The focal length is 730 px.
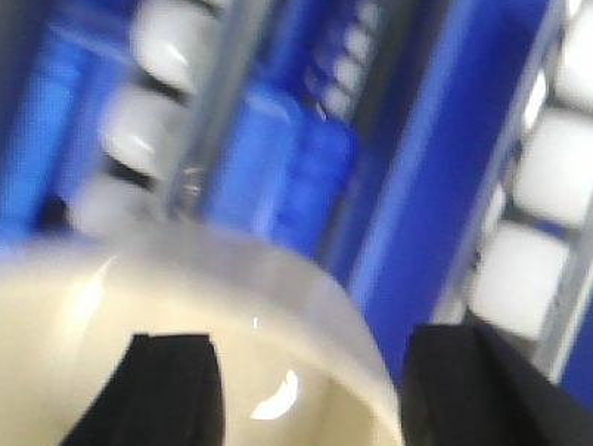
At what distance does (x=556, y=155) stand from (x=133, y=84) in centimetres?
15.5

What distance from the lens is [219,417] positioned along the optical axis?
0.366ft

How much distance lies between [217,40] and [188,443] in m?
0.226

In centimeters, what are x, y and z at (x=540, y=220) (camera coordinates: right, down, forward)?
(7.9, -0.1, 23.7)

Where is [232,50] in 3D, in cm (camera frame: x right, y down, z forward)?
(-2.4, -6.5, 27.1)

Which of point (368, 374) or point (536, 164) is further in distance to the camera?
point (536, 164)

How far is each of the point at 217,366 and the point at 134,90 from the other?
18.2 cm

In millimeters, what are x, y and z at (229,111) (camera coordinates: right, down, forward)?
(-24, -40, 261)

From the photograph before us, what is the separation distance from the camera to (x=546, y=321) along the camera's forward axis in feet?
0.791

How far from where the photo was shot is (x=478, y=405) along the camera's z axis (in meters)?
0.097

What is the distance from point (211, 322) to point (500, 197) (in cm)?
10.2

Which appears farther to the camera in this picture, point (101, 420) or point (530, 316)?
point (530, 316)

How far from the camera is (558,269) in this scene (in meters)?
0.235

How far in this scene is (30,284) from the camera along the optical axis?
0.195 meters

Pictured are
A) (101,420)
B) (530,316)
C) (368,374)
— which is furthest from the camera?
(530,316)

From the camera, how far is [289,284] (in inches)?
6.69

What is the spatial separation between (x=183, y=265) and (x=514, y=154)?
5.24 inches

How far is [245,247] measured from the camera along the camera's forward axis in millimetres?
205

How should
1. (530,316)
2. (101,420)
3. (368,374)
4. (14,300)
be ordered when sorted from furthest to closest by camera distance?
(530,316) > (14,300) > (368,374) > (101,420)

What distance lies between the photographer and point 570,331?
235 mm

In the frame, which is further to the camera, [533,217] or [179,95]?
[179,95]

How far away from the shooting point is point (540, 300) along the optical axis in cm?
24.2
